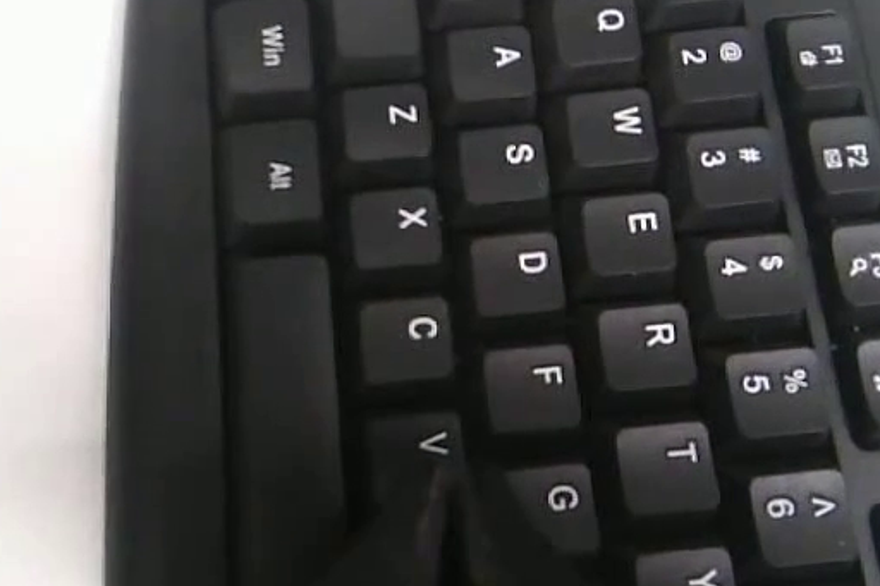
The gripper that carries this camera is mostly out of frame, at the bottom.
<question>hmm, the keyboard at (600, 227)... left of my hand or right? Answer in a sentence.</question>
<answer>Relative to the end effector, the keyboard at (600, 227) falls on the right.</answer>
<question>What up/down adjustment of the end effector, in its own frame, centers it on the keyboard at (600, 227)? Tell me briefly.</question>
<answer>You'd move 41 millimetres up.</answer>
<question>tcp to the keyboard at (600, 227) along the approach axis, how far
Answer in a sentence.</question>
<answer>The axial distance from the jaws to the keyboard at (600, 227) is 36 millimetres.</answer>
